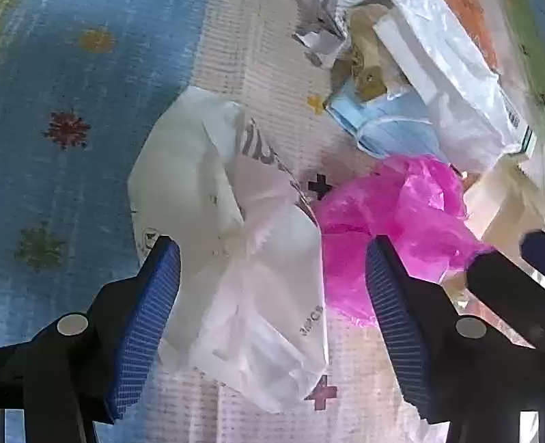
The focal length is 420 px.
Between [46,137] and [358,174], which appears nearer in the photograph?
[46,137]

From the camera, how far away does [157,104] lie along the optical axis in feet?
0.693

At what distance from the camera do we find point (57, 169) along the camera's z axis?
181 mm

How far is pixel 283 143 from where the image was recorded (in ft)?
0.792

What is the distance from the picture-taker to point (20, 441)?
148 mm

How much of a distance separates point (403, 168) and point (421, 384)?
14.2 cm

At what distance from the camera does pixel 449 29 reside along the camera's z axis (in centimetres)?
22.6

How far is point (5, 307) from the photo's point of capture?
0.158 meters

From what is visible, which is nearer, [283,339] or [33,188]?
[283,339]

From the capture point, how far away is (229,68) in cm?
23.6

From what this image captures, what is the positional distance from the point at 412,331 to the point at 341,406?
0.525ft

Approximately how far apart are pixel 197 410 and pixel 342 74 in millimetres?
228

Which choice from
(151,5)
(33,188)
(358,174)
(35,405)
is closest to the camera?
(35,405)

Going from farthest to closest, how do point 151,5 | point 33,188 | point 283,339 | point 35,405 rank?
1. point 151,5
2. point 33,188
3. point 283,339
4. point 35,405

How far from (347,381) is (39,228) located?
0.583 ft

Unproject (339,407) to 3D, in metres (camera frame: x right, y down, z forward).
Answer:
(0.037, 0.106, 0.217)

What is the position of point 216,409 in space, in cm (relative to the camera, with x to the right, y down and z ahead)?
(-2.7, 9.3, 19.0)

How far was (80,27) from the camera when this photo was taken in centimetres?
19.8

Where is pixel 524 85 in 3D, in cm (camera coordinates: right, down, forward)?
(30.4, -15.1, 41.9)

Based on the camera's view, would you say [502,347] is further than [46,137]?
No

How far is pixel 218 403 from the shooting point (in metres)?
0.192

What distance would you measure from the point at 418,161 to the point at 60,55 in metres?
0.197
